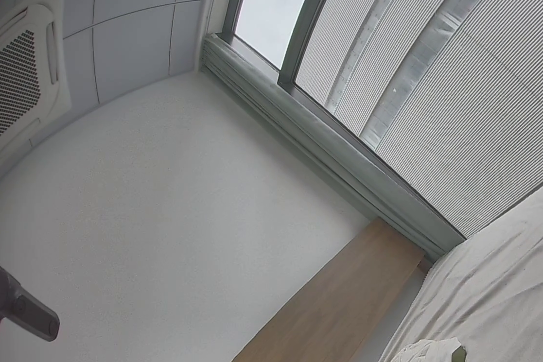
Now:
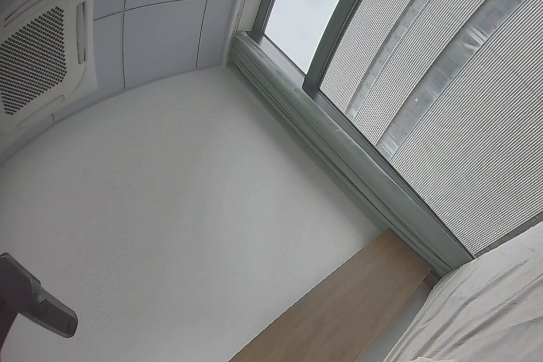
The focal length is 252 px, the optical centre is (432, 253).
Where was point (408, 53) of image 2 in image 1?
[382, 37]
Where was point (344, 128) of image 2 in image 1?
[325, 120]
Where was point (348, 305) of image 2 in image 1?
[344, 297]
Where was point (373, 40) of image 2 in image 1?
[346, 27]
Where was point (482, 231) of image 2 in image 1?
[473, 211]
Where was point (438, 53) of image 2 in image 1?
[413, 34]
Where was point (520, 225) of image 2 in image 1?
[510, 200]
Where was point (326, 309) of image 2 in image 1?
[322, 303]
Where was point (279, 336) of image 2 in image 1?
[277, 334]
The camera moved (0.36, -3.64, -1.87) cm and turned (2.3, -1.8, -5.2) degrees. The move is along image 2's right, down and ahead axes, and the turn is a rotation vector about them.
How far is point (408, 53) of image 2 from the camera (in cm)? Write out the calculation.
In image 1: (382, 37)
Lens distortion: too large to triangulate
Depth ≈ 111.2 cm
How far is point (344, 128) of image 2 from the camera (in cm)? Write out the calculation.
In image 1: (325, 120)
Lens distortion: too large to triangulate
Depth ≈ 147.5 cm
